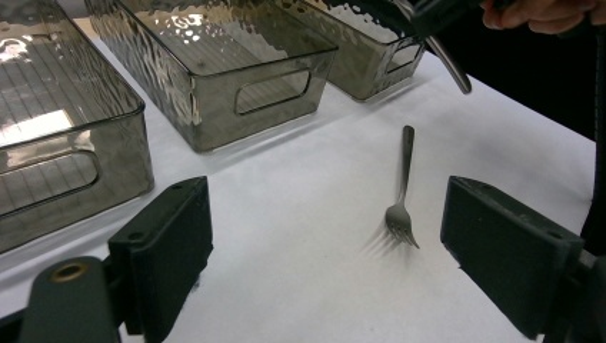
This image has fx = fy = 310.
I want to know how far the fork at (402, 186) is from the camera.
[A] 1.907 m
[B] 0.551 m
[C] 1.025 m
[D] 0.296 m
[D] 0.296 m
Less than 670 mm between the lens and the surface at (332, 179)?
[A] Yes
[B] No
[A] Yes
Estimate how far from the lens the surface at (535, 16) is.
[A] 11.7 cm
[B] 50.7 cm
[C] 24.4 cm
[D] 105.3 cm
[C] 24.4 cm
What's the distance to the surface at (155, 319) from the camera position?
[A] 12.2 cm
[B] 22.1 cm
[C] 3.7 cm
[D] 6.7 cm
[D] 6.7 cm
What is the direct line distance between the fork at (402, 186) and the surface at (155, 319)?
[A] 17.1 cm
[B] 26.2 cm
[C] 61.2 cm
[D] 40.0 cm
[B] 26.2 cm
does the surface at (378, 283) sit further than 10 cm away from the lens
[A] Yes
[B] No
[A] Yes
